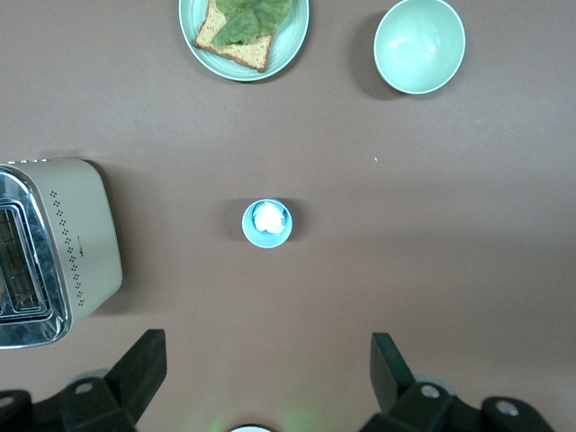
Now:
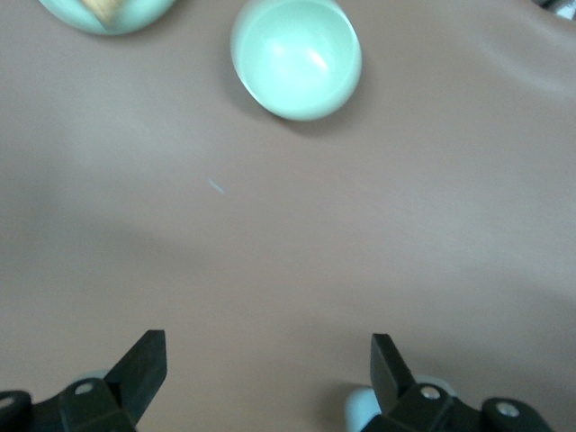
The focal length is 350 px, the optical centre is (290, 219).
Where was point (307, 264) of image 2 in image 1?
[451, 190]
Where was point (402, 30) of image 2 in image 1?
out of view
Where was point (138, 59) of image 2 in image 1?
[288, 87]
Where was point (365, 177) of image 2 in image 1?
[478, 115]
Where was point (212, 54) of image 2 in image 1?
[341, 63]
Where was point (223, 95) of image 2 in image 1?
[358, 91]
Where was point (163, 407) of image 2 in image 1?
[379, 316]
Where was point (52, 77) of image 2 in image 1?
[233, 123]
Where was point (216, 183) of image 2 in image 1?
[372, 156]
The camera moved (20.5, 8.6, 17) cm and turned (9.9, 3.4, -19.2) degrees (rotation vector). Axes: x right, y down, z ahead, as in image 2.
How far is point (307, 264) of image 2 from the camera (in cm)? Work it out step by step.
Match in image 1: (451, 190)
Lens distortion: small
Without the rotation = (451, 190) rotated by (-9.9, -3.4, 19.2) degrees = (419, 300)
Disparity in x = 419 - 307 = 112 px
Pixels from centre = 419 - 290 = 129 px
Depth = (focal length * move right - pixels from centre * move ahead) / disparity = (350 * 20.5 - 129 * 17) / 112 = (7175 - 2193) / 112 = 4982 / 112 = 44.5 cm
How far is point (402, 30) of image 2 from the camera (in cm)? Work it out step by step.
Match in image 1: out of view, so can't triangulate
Depth: about 42.5 cm
